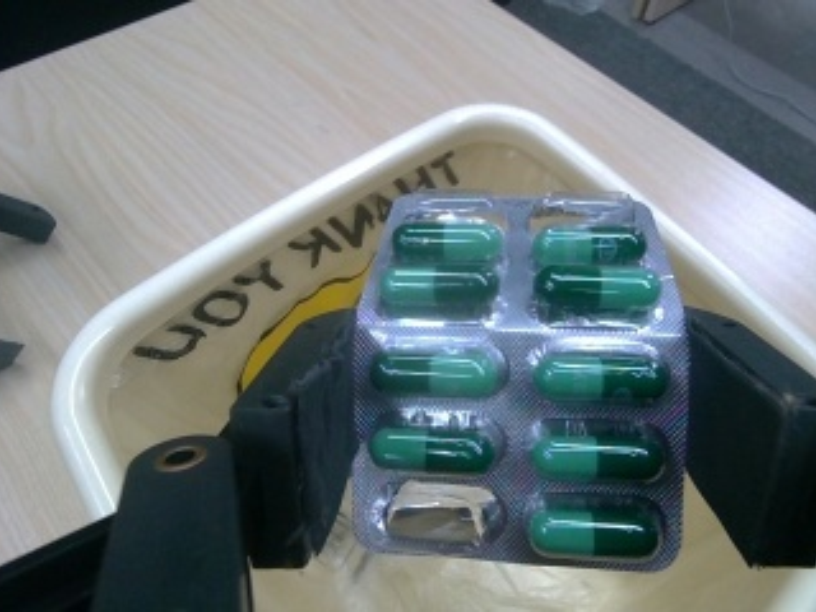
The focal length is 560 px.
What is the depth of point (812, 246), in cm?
35.9
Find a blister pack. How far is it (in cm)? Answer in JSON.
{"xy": [518, 358], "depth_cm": 8.9}
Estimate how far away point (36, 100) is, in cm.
37.0
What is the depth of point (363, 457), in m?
0.091
